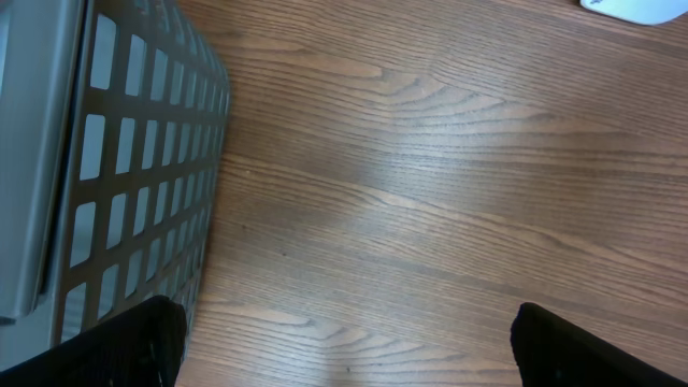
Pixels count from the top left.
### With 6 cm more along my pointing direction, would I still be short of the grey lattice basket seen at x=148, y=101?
yes

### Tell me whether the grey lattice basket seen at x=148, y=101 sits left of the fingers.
yes

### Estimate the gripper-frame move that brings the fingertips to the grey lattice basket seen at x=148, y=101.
9.7 cm to the left; 3.8 cm up; 10.4 cm forward

